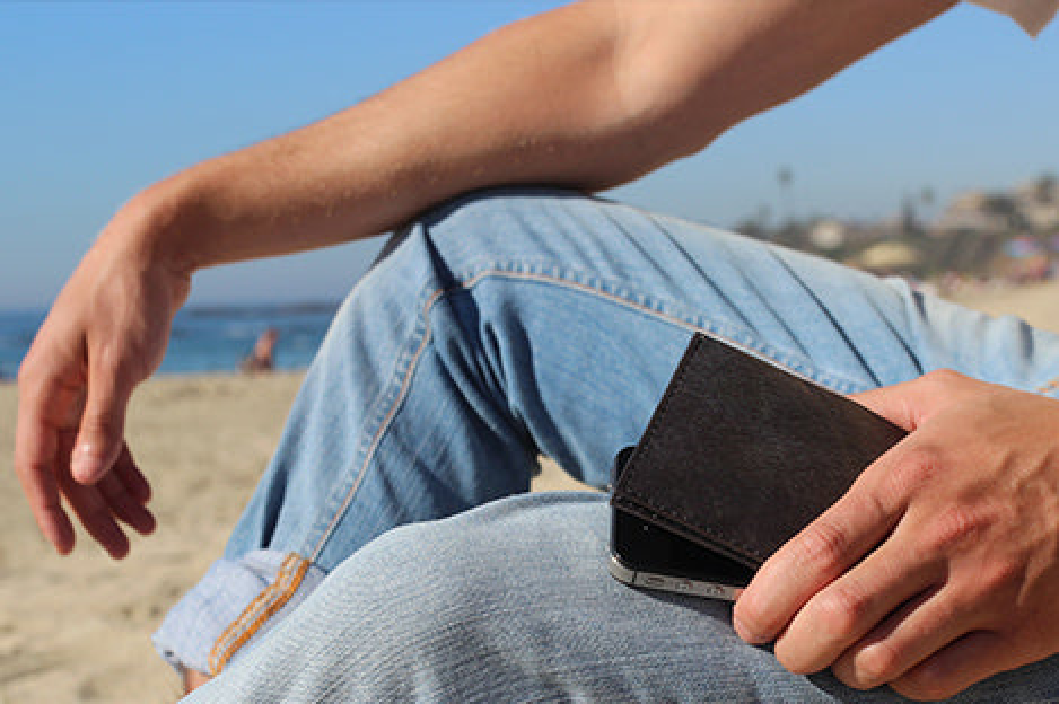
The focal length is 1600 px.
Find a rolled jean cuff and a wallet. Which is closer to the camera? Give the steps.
Rolled jean cuff: at (233, 608), depth ≈ 76.0 cm
Wallet: at (746, 452), depth ≈ 61.3 cm
Depths: 61.3 < 76.0
Closer: wallet
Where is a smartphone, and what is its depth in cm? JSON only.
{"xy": [667, 556], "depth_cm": 59.7}
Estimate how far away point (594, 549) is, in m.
0.610
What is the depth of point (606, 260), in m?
0.820
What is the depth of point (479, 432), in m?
0.828
